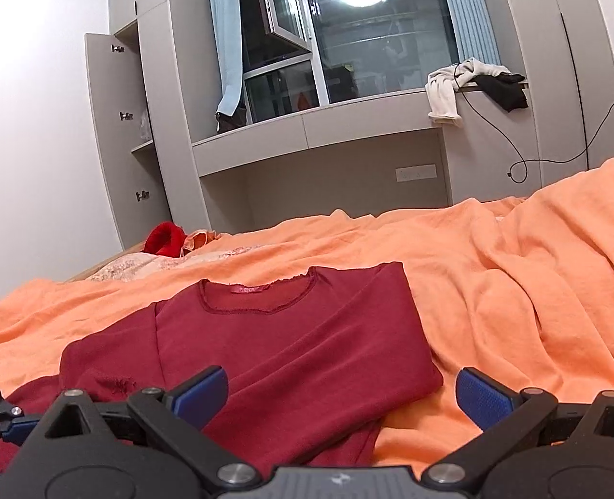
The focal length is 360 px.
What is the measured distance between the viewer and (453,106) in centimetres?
142.5

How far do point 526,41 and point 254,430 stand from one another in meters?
1.876

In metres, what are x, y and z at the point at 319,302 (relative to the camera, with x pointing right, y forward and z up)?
(0.013, 0.391, -0.058)

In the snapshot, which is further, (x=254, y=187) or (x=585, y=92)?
(x=254, y=187)

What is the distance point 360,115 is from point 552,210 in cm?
139.0

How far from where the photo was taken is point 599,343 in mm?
197

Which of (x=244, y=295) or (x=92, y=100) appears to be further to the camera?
(x=92, y=100)

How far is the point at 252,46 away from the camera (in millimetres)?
2295

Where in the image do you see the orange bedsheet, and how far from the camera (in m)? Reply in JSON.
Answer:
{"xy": [555, 296], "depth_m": 0.247}

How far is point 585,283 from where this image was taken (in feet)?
0.789

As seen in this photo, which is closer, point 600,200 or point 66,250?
point 600,200

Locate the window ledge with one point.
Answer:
(319,134)

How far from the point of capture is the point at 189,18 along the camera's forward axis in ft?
6.309

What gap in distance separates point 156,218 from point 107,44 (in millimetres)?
1331

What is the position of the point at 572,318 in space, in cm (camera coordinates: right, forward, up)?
(21.1, 22.4, -5.1)

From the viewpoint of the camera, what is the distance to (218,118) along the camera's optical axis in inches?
79.42

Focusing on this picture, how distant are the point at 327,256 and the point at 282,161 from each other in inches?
74.09

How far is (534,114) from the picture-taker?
1.354m

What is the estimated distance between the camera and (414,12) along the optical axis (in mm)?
2086
